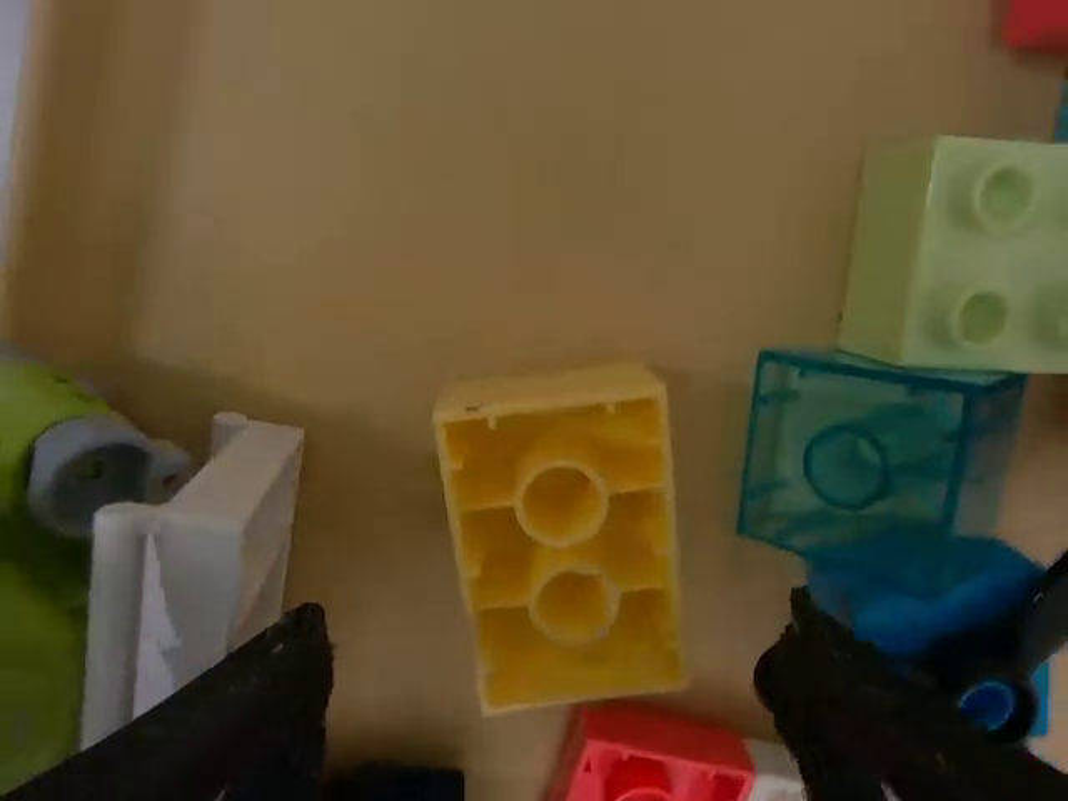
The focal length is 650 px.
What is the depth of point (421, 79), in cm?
10.1
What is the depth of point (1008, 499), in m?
0.122
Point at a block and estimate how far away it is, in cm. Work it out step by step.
Pixel: (558, 483)
Endpoints: (454, 550), (672, 522)
Size in pixels = √((672 - 454)² + (550 - 522)²) = 220 px
Physical size ≈ 3.3 cm
Distance from the camera = focal length × physical size / size in pixels = 650 × 3.3 / 220 = 9.8 cm
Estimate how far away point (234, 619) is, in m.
0.078
